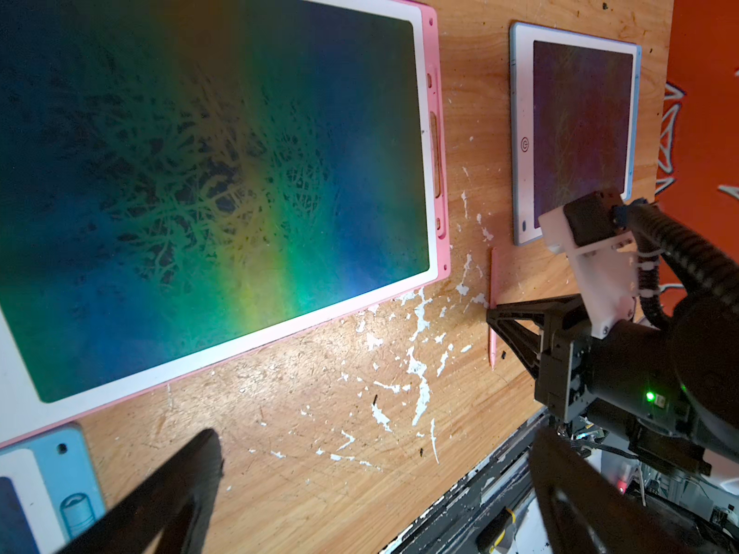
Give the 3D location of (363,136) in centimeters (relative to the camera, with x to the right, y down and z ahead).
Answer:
(-0.4, -8.7, 20.4)

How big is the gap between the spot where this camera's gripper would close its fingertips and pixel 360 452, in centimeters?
17.4

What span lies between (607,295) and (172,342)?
0.277 meters

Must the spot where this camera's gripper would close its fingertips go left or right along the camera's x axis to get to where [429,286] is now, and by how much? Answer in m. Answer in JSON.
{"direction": "right", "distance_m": 0.049}

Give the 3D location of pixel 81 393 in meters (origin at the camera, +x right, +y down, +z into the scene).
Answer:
(-0.133, 0.050, 0.147)

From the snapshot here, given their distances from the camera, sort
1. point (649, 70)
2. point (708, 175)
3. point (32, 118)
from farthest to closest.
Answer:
point (708, 175), point (649, 70), point (32, 118)

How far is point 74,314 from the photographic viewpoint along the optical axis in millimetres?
141

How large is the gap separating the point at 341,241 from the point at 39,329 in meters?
0.149

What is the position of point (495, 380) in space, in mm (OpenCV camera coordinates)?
(138, 105, 339)

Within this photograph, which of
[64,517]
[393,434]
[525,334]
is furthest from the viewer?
[525,334]

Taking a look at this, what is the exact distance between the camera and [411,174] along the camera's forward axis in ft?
0.753

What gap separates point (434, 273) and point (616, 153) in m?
0.349

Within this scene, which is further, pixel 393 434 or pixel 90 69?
pixel 393 434

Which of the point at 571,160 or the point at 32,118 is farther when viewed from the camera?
the point at 571,160

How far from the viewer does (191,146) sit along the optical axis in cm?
15.4

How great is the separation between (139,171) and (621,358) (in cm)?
30.7

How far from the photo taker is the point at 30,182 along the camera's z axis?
12.7 centimetres

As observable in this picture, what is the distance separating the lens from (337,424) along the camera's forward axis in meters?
0.233

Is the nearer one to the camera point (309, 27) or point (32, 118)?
point (32, 118)

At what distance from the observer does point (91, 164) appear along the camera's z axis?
0.136m

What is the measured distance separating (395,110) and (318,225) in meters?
0.094

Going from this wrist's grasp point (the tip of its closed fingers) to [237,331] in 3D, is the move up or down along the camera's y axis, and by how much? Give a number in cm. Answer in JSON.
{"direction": "up", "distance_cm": 1.9}

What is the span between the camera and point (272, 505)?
214 mm

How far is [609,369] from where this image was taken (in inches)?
8.70

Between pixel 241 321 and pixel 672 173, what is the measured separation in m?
0.758

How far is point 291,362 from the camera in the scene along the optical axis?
0.205m

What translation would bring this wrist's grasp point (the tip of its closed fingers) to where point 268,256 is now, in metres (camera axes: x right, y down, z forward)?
(-0.061, -0.060, 0.087)
